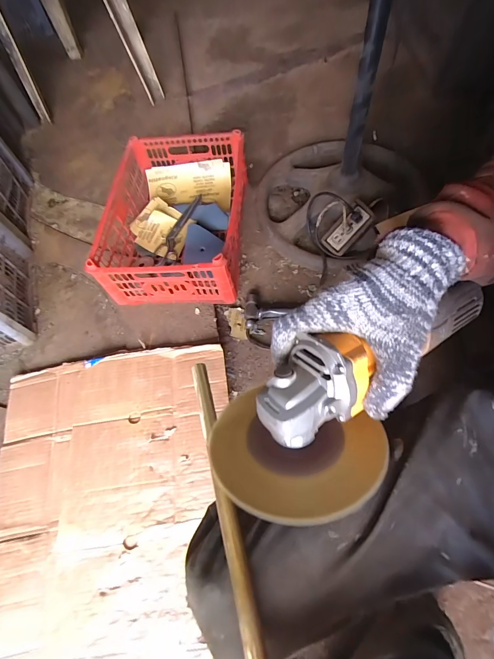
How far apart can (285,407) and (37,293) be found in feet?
2.701

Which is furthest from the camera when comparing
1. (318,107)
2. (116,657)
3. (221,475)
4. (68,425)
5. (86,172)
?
(318,107)

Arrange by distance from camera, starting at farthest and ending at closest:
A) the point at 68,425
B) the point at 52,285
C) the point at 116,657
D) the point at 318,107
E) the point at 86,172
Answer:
1. the point at 318,107
2. the point at 86,172
3. the point at 52,285
4. the point at 68,425
5. the point at 116,657

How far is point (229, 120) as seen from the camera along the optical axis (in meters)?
1.133

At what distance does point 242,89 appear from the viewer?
116.7 cm

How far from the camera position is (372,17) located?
21.68 inches

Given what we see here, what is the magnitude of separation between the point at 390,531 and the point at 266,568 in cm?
10.7

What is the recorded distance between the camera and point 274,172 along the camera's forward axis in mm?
953

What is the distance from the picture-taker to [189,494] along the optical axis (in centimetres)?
60.2

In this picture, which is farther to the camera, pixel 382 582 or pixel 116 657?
pixel 116 657

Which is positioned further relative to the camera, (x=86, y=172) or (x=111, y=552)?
(x=86, y=172)

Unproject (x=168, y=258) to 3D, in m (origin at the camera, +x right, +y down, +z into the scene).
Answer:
(-0.202, -0.182, 0.844)

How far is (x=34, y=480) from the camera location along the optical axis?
0.635 m

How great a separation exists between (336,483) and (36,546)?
2.021ft

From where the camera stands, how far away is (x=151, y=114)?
3.539 feet

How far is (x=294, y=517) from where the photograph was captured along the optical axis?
0.774ft

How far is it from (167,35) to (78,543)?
1538 mm

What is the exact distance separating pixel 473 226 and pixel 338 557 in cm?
28.3

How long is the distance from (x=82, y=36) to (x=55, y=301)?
1090 mm

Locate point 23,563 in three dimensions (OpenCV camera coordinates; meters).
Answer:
(-0.390, 0.409, 0.574)

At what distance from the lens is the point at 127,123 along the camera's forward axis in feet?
3.567

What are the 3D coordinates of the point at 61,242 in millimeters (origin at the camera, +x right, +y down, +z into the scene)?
(-508, -239, 900)

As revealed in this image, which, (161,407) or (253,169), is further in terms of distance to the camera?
(253,169)
